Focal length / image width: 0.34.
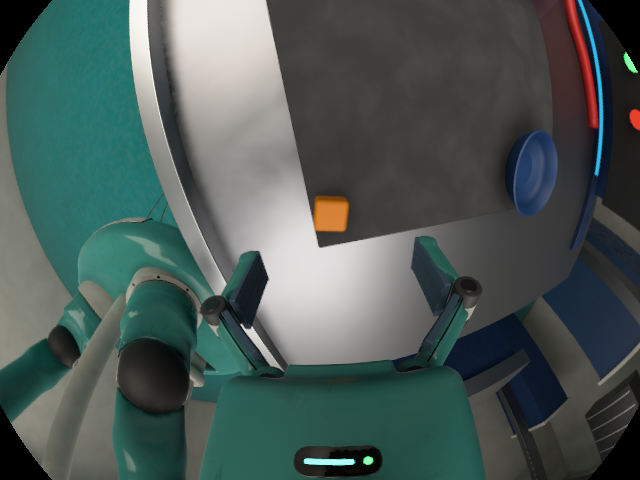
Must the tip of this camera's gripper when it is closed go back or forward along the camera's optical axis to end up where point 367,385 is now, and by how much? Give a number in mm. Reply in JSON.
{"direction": "back", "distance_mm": 90}

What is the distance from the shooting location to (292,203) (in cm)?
20.4

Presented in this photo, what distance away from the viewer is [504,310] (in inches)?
13.98

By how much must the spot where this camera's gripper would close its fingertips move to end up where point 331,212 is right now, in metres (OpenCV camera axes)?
(-0.001, -0.036, 0.050)

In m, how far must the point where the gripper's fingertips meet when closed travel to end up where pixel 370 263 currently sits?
0.123

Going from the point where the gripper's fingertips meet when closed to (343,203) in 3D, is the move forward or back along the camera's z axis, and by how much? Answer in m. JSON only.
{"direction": "forward", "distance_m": 0.048}

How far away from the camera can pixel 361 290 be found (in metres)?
0.269

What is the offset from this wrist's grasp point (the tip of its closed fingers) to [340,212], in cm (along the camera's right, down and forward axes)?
(0.6, -3.6, 5.1)

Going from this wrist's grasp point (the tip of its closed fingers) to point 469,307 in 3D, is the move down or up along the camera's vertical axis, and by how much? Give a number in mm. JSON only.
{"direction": "down", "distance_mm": 19}

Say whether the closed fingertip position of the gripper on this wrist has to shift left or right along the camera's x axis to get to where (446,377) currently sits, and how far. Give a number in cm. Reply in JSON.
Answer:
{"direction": "right", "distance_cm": 2.1}

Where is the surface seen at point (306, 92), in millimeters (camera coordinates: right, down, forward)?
(-11, -120, 149)

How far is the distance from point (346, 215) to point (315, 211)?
0.027 m

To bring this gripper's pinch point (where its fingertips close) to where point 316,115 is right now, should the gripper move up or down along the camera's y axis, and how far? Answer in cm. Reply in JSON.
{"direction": "up", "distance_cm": 11.5}

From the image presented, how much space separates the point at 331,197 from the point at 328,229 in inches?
1.13

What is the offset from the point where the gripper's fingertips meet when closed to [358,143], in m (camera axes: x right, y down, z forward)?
(0.022, -0.096, 0.038)

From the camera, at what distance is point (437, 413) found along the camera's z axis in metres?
0.034

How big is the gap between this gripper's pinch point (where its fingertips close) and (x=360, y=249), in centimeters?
10.6

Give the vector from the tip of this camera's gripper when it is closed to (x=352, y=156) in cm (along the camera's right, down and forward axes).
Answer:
(1.7, -8.5, 4.4)

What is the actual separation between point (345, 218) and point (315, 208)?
2.8 cm

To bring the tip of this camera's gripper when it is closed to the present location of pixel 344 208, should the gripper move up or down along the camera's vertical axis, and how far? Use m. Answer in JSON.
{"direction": "up", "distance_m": 0.039}
